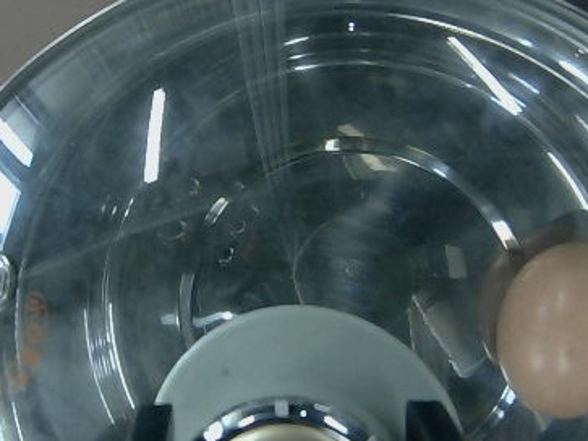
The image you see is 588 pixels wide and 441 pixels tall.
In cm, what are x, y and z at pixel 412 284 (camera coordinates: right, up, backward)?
(4.5, -2.4, -29.3)

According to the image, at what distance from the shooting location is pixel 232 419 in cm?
14.3

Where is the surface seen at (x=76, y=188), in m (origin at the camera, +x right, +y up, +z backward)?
(-0.069, 0.010, -0.235)

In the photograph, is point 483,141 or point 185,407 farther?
point 483,141

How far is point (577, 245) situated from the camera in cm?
24.9

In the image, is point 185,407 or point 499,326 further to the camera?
point 499,326

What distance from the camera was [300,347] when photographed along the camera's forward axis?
0.159 meters

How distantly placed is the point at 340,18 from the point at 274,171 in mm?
78

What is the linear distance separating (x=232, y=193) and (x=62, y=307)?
75 mm

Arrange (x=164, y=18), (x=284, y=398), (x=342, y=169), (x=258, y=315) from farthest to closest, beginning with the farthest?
(x=342, y=169)
(x=164, y=18)
(x=258, y=315)
(x=284, y=398)

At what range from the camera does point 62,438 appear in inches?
9.75

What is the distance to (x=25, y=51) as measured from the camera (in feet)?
1.124

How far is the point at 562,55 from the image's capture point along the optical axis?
7.76 inches

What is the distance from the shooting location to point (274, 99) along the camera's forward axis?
25.2 cm

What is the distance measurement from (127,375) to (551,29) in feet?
0.605

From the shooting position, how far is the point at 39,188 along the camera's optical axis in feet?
0.733

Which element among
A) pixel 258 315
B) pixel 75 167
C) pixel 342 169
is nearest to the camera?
pixel 258 315

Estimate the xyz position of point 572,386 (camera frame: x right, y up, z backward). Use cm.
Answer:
(8.8, -5.2, -25.0)

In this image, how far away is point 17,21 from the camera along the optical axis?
342 mm

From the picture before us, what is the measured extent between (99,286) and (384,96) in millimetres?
119

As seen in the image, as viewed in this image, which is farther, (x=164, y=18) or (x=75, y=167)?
(x=75, y=167)

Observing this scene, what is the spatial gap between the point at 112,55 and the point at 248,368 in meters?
0.105

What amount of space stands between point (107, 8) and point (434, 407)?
13.3cm
